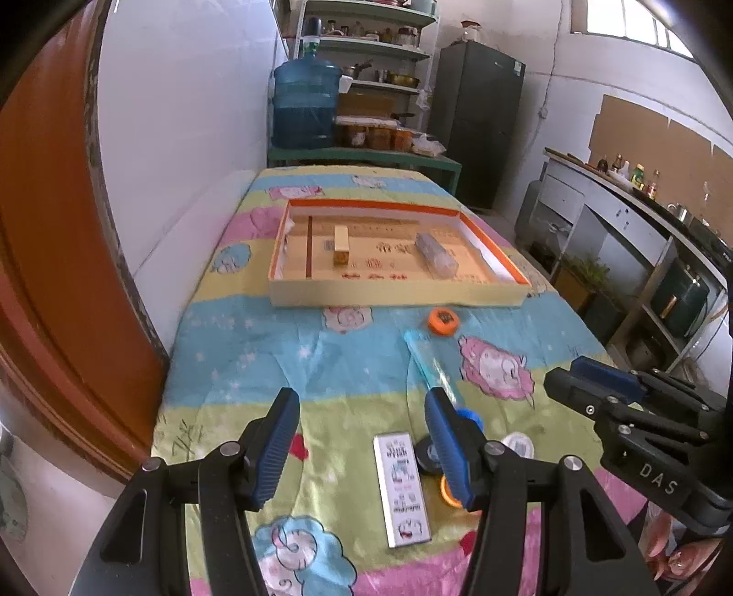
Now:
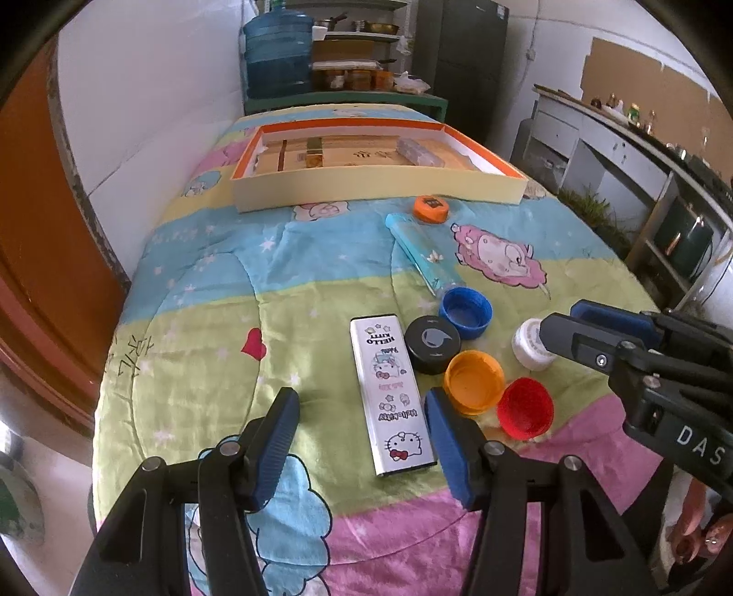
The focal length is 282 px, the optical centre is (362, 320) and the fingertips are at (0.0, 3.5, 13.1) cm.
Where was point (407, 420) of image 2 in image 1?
[413, 512]
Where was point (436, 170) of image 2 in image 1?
[450, 283]
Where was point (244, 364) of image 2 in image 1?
[290, 462]
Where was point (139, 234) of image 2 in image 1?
[175, 308]
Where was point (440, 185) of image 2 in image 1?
[452, 296]
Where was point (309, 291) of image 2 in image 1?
[341, 404]
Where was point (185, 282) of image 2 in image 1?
[229, 377]
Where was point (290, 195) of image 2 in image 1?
[320, 299]
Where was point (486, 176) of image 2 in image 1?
[494, 285]
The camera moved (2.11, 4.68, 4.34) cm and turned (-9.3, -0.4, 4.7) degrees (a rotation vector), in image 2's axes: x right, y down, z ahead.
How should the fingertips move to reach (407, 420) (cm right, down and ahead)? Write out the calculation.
Match in image 1: (413, 512)
Lens distortion: too large to triangulate
Estimated depth ≈ 11.2 cm
Right of the camera ≈ 1.9 cm
Down from the camera ≈ 4.2 cm
Offset = (right, down, depth) − fingertips = (1.9, 4.2, 11.2) − (0.0, 3.5, 13.1) = (1.9, 0.7, -1.9) cm
Between the fingers? yes
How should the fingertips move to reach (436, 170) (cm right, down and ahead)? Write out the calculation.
Match in image 1: (450, 283)
Lens distortion: too large to triangulate
Estimated depth ≈ 22.4 cm
Right of the camera ≈ 6.7 cm
Down from the camera ≈ -13.6 cm
Offset = (right, down, depth) − fingertips = (6.7, -13.6, 22.4) − (0.0, 3.5, 13.1) = (6.7, -17.1, 9.3) cm
Between the fingers? no
